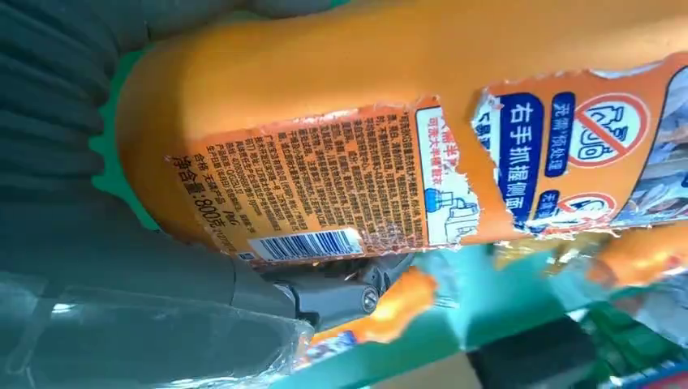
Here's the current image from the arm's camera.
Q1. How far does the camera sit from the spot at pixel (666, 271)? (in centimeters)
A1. Maybe 44.9 centimeters.

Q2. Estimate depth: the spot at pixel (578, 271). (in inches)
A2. About 22.0 inches.

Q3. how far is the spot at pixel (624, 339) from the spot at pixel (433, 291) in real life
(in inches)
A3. Roughly 116.8 inches.

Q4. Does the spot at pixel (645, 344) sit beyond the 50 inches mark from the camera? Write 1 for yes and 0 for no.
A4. 1

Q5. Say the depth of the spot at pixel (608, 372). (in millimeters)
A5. 2378 millimeters.

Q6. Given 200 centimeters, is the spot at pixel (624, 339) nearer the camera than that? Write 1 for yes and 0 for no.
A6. 0

